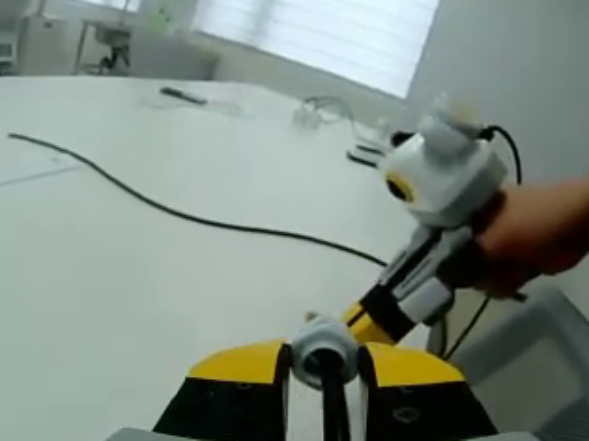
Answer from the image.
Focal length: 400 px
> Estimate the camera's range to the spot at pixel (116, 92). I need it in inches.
42.7 inches
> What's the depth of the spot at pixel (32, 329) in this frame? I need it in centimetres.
28.3 centimetres
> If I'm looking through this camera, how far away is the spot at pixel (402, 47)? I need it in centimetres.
226.9 centimetres
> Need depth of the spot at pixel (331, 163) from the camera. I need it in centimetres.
110.9 centimetres
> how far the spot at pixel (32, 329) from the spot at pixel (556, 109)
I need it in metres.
2.536 metres
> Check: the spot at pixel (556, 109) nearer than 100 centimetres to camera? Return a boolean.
False
